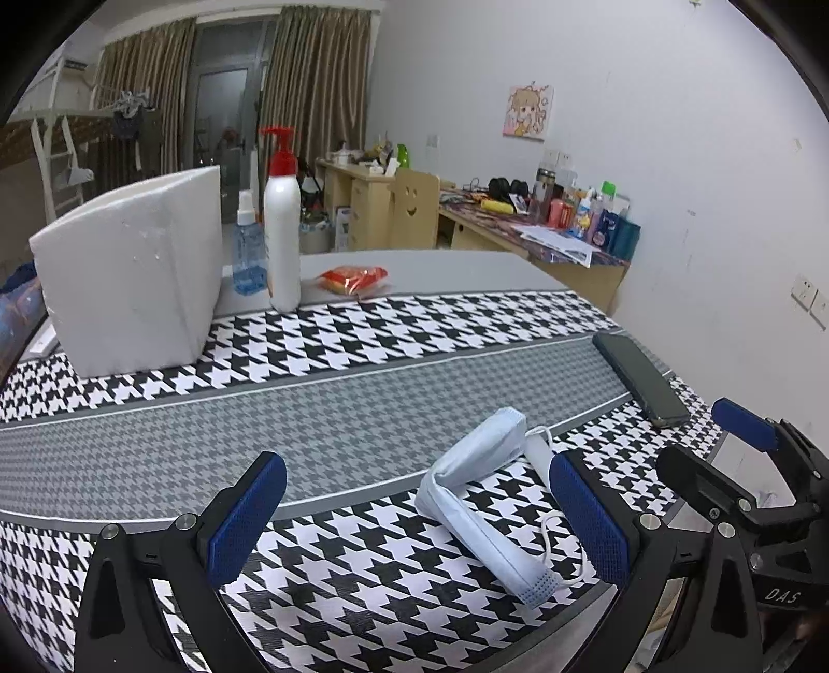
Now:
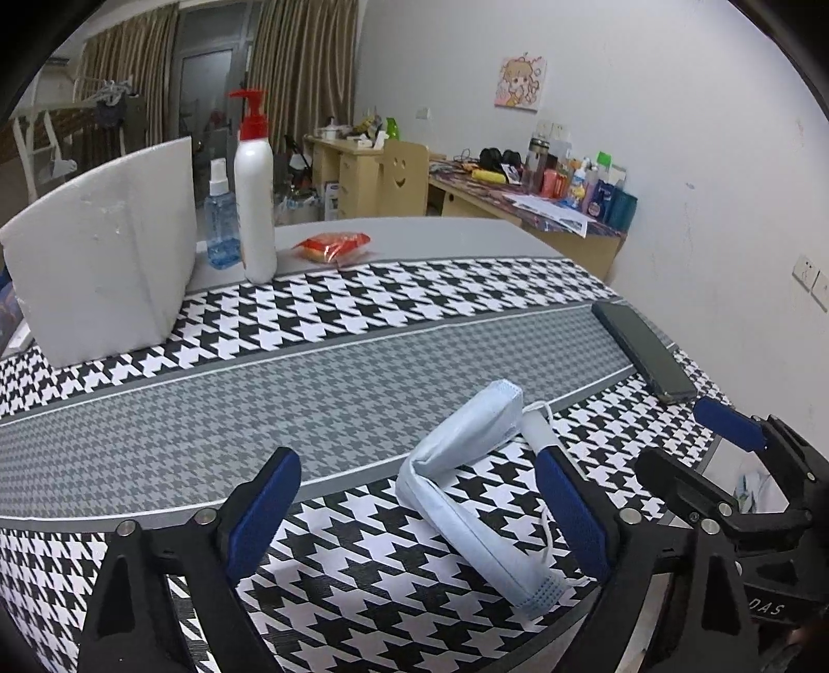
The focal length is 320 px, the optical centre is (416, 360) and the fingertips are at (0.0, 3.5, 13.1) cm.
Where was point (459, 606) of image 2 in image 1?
[469, 601]
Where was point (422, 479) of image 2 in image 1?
[443, 488]
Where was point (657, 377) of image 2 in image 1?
[652, 403]
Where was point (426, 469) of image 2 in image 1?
[444, 482]
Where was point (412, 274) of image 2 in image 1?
[426, 308]
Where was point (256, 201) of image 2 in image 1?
[286, 236]
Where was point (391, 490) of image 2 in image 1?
[411, 501]
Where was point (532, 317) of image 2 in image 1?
[536, 349]
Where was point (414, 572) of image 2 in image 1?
[431, 571]
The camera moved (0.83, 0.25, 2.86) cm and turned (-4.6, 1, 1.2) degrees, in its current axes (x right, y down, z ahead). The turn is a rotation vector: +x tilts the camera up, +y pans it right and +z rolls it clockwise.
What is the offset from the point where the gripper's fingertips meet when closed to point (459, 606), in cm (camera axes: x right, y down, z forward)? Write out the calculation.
Match in image 1: (469, 601)
Lens distortion: noticeable, but triangulation still works here
With the camera's turn undone = (469, 601) rotated by (4.6, -1, -1.2) degrees = (465, 561)
Disparity in y = 561 - 606 = -45 px
Pixels from centre = 561 - 360 = 201 px
Depth = (focal length * move down - pixels from centre * move ahead) / disparity = (320 * 0.25 - 201 * 2.86) / (-45) = (80 - 574.86) / (-45) = -494.86 / (-45) = 11.0 cm
Right of the camera ≈ 1.9 cm
Down from the camera ≈ 11.0 cm
From the fingertips = (right, down, depth) - fingertips = (1.9, 11.0, 11.0) - (0.0, 3.5, 13.1) = (1.9, 7.5, -2.1) cm
Would closing now pinch that exact spot? no
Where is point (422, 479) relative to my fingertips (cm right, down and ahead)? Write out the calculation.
Match in image 1: (443, 488)
Lens distortion: too large to triangulate
Depth ≈ 12.0 cm
Right of the camera ≈ 0.2 cm
Down from the camera ≈ 4.7 cm
From the fingertips = (right, down, depth) - fingertips = (0.2, 4.7, 12.0) - (0.0, 3.5, 13.1) = (0.2, 1.2, -1.1) cm
Would closing now pinch that exact spot? yes
